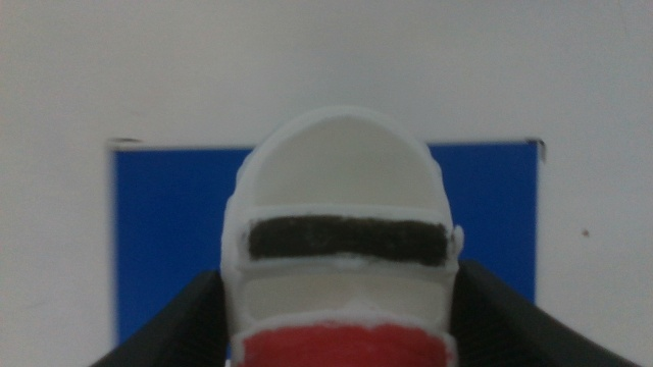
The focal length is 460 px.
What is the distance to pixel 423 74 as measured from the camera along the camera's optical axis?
22.7 cm

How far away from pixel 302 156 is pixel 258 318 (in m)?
0.03

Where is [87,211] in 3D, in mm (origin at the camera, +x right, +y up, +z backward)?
(-110, -13, -215)

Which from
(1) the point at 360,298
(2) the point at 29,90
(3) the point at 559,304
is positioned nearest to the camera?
(1) the point at 360,298

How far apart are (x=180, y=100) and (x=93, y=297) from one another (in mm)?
100

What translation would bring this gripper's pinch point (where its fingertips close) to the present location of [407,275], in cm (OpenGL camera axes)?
(1.2, 1.3, 2.9)

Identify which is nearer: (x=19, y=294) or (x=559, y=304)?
(x=19, y=294)

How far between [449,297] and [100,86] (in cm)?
18.1

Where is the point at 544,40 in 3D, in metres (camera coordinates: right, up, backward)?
(0.109, 0.072, -0.232)

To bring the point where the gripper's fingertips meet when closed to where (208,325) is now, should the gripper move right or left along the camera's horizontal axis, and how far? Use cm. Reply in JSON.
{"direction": "left", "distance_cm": 3.0}

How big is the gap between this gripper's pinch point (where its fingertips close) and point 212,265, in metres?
0.12

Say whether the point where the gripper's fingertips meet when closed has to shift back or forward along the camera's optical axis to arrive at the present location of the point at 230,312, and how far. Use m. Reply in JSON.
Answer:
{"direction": "back", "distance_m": 0.022}

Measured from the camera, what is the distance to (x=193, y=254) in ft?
0.72

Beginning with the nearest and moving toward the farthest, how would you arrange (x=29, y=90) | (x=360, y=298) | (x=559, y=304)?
(x=360, y=298), (x=29, y=90), (x=559, y=304)

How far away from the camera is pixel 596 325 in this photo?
23.6 cm

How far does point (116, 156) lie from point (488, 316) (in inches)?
7.13

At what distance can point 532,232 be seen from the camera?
0.755 feet

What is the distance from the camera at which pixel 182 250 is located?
0.716 feet

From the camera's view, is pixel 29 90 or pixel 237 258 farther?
pixel 29 90

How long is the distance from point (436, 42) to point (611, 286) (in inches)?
6.02

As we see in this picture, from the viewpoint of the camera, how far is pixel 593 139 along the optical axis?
235mm

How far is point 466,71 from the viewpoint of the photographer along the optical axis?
0.750ft

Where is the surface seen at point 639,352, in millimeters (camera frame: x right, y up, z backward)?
(162, -87, -239)

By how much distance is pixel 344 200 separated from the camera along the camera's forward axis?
0.09 m

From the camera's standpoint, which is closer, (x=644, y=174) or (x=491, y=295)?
(x=491, y=295)

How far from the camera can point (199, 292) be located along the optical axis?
0.10 meters
